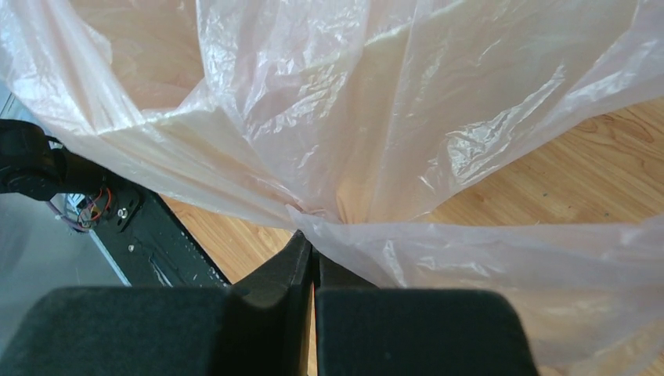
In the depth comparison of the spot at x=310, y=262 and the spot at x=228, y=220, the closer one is the spot at x=310, y=262.
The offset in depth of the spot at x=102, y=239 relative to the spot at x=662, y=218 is 10 inches.
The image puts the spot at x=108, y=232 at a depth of 20 inches.
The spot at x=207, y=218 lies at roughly 17 inches from the camera.
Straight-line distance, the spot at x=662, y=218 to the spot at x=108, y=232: 25 inches.
